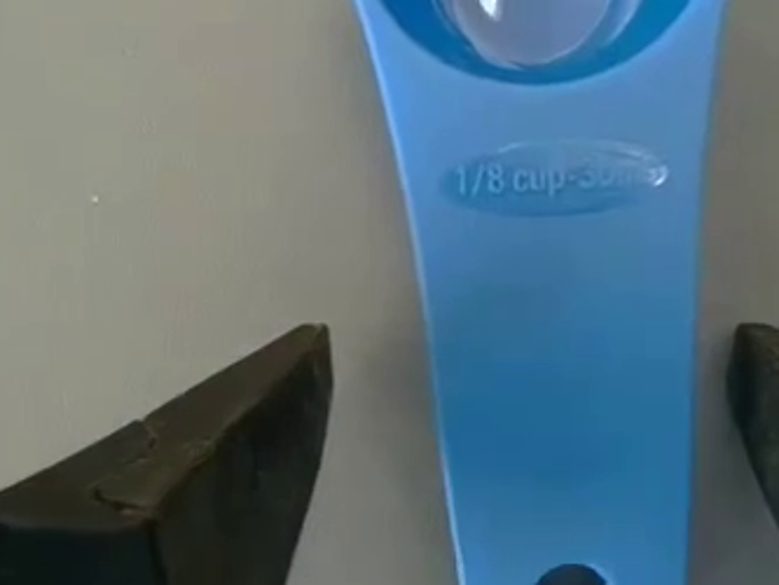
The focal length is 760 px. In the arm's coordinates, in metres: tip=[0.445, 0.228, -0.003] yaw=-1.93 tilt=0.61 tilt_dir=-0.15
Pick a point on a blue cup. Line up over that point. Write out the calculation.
Blue cup: pixel (529, 148)
Spot straight below the gripper: (535, 358)
Gap right in the picture ≈ 0.002 m
Gap up in the picture ≈ 0.021 m
Picture right, in the arm's axes = (cos(yaw), sin(yaw)) = (cos(-1.93), sin(-1.93)) = (-0.352, -0.936)
Picture up, in the arm's axes = (-sin(yaw), cos(yaw)) = (0.936, -0.352)
Move = gap right × picture right + gap up × picture up = 0.002 × (-0.352, -0.936) + 0.021 × (0.936, -0.352) = (0.019, -0.009) m
New position = tip + move = (0.445, 0.228) + (0.019, -0.009) = (0.464, 0.219) m
Length of the move = √(0.019² + (-0.009)²) = 0.021 m
Lined up already (within 0.02 m)? 0.021 ≥ 0.02, so no
